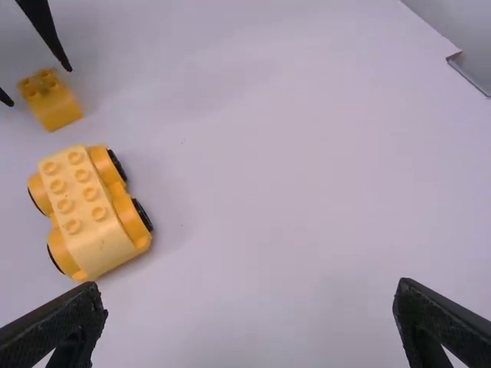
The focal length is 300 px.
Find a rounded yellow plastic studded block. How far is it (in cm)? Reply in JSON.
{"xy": [103, 228], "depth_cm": 17.9}
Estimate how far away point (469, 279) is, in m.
0.212
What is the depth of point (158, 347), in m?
0.186
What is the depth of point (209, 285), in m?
0.205
